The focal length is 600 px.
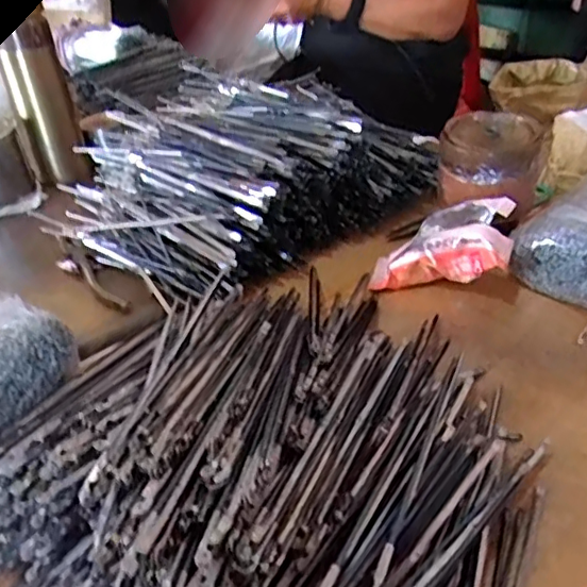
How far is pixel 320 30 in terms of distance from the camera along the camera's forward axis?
3.566 ft

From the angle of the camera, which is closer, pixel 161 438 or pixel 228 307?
pixel 161 438

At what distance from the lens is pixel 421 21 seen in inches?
41.38

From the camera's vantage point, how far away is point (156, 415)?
0.31m

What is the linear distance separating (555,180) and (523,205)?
0.447ft

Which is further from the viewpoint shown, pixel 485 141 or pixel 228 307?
pixel 485 141

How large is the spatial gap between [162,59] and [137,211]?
0.60 m

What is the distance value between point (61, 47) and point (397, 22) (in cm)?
64.8

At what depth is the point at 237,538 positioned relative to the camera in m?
0.27

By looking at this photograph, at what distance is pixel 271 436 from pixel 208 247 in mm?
270

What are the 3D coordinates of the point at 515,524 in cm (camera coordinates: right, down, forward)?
(12.6, 13.2, 34.1)

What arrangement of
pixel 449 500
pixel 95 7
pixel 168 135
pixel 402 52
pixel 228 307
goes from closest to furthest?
1. pixel 449 500
2. pixel 228 307
3. pixel 168 135
4. pixel 402 52
5. pixel 95 7

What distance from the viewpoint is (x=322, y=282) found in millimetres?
549

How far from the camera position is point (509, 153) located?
0.51 metres

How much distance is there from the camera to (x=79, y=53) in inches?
45.59

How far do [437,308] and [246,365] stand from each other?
8.38 inches

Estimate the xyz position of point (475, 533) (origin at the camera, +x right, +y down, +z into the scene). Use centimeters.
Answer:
(9.7, 12.7, 31.6)

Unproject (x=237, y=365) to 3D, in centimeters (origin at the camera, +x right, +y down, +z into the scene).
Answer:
(-3.3, 4.3, 35.6)

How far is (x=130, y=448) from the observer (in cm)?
29.3

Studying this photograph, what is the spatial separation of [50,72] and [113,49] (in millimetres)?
473

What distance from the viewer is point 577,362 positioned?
0.44m

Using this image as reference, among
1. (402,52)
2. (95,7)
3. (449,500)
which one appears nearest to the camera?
(449,500)

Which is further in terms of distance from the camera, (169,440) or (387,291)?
(387,291)
